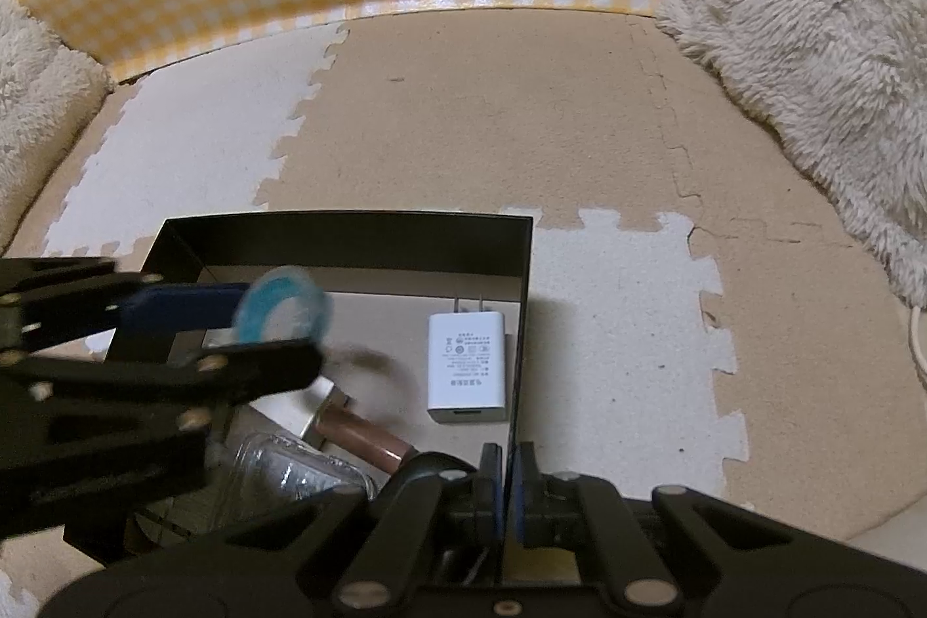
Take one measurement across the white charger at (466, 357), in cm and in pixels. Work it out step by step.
Actual size ≈ 5.1 cm
Endpoints: (466, 311), (468, 423)
Size in the image = √((468 - 466)² + (423 - 311)²) = 112 px
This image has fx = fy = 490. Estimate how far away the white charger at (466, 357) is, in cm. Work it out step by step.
Distance = focal length · actual size / size in the image = 490 · 5.1 / 112 = 22.3 cm
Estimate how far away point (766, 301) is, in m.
0.26
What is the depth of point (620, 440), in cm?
22.4
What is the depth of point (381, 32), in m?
0.40
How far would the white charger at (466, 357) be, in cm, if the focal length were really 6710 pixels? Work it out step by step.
Distance = focal length · actual size / size in the image = 6710 · 5.1 / 112 = 305.5 cm
